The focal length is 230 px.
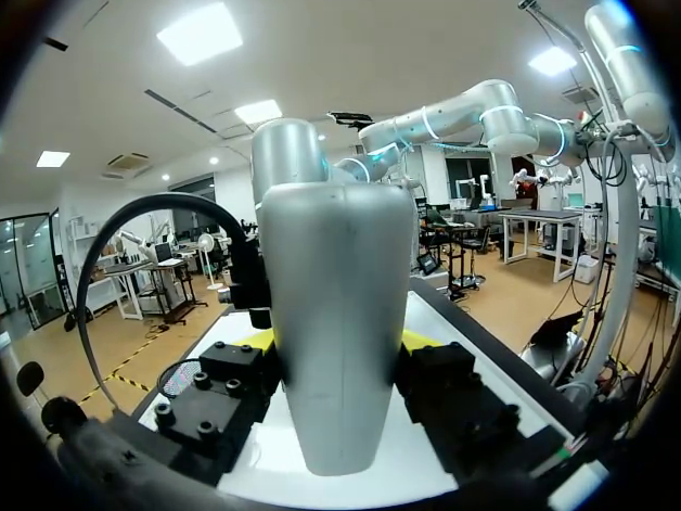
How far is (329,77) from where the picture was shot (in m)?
2.135

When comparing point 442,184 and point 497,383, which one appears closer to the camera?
point 497,383

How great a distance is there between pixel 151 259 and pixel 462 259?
12.788 feet

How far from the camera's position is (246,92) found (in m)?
2.100

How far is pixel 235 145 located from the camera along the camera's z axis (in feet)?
12.119

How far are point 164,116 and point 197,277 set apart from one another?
3.751 metres

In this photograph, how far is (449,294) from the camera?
2.113 meters

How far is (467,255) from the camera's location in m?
3.359

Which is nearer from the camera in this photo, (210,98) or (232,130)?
(210,98)

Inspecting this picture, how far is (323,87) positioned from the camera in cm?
235.6

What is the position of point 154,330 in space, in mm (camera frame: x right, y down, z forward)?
(-2262, 942, 2000)

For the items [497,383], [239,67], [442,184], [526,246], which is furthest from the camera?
[442,184]

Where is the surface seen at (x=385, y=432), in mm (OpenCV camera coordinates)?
(55, 220, 217)

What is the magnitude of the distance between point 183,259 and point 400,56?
11.494 feet

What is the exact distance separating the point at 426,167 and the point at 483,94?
519.6cm

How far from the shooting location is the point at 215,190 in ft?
16.366

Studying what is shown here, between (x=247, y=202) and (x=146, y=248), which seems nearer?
(x=146, y=248)

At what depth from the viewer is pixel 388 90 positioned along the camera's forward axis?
258.0 cm

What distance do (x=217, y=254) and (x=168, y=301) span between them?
6.455ft

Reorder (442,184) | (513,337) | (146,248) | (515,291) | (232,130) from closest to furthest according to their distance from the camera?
1. (513,337)
2. (515,291)
3. (146,248)
4. (232,130)
5. (442,184)

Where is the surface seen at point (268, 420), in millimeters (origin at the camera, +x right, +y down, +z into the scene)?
(-100, 233, 249)

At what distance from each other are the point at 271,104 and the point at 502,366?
11.175 feet

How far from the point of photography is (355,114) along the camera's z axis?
145.1 cm
